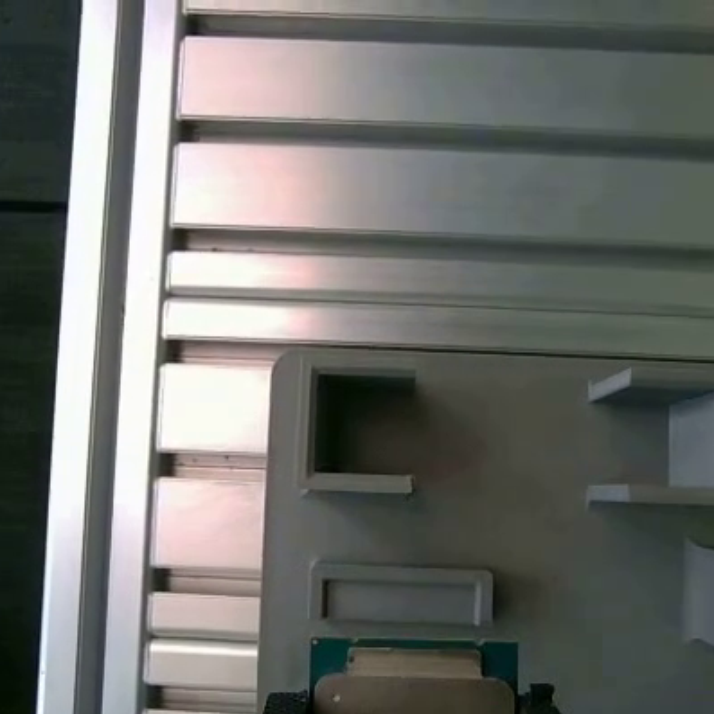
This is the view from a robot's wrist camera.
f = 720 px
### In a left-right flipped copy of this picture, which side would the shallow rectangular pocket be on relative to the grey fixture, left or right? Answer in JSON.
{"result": "right"}

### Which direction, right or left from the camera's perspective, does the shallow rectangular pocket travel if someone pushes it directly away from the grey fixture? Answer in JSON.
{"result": "left"}

